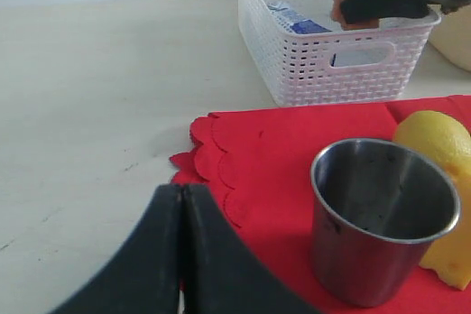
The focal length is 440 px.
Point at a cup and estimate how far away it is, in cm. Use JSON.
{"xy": [385, 201], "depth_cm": 29.0}
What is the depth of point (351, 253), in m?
0.243
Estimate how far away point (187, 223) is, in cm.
9.6
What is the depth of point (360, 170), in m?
0.287
